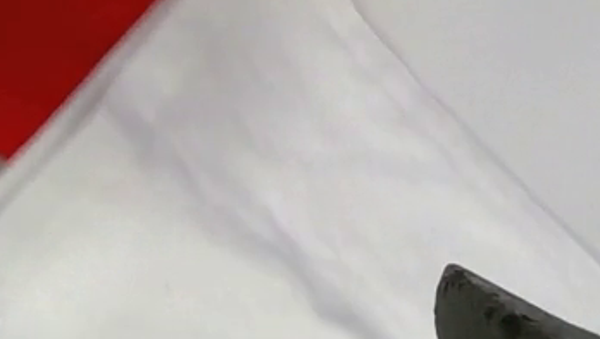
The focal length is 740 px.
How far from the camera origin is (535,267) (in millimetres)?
328

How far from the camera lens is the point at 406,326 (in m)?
0.312

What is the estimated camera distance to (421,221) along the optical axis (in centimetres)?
31.0

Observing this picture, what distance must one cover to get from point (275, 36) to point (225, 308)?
0.350 ft

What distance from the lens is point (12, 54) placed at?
0.237m

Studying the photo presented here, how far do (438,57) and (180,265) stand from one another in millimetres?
132

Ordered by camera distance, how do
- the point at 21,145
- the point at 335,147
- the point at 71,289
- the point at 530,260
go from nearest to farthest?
the point at 21,145 < the point at 71,289 < the point at 335,147 < the point at 530,260

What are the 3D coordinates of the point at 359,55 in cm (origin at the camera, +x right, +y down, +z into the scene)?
(2.2, -4.4, 29.6)

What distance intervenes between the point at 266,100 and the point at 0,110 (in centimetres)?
9.8

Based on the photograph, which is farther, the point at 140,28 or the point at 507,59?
the point at 507,59

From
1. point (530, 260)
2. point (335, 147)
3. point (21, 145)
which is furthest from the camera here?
point (530, 260)

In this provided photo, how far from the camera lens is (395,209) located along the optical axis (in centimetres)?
30.6

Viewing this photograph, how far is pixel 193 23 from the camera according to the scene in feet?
0.849

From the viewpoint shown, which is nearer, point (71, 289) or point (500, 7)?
point (71, 289)

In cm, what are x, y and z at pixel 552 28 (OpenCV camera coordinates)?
(10.3, -5.8, 32.1)

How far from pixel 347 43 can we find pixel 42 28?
117 millimetres

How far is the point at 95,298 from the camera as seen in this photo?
10.68 inches

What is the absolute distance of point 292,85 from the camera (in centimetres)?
28.8

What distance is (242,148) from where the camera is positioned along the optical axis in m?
0.284

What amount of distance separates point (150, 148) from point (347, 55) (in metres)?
0.085

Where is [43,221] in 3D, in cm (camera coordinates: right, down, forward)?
(-9.4, 1.9, 26.3)

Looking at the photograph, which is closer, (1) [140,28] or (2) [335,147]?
(1) [140,28]

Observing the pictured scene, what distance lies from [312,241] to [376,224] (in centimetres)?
2.8
